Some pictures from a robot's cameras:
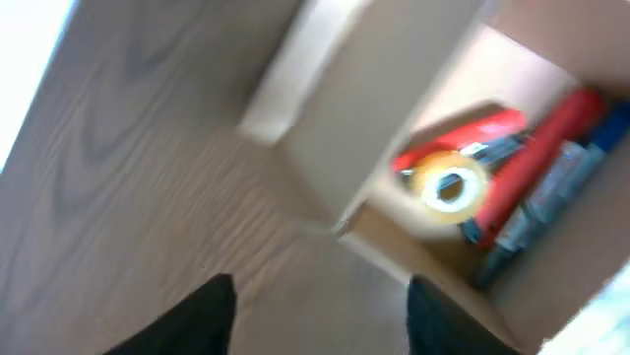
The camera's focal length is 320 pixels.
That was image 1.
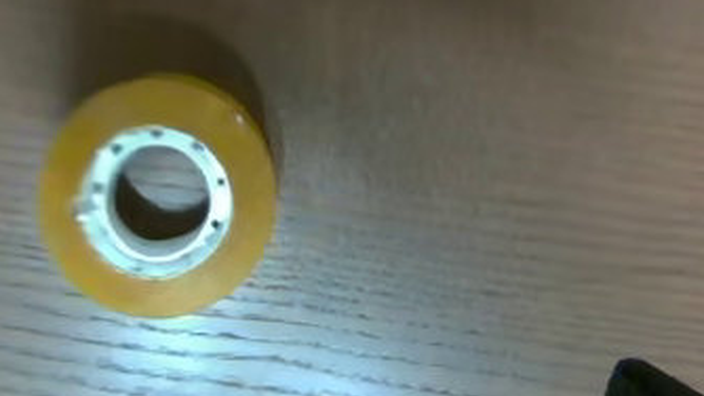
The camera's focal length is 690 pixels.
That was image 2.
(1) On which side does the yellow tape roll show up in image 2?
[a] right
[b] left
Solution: b
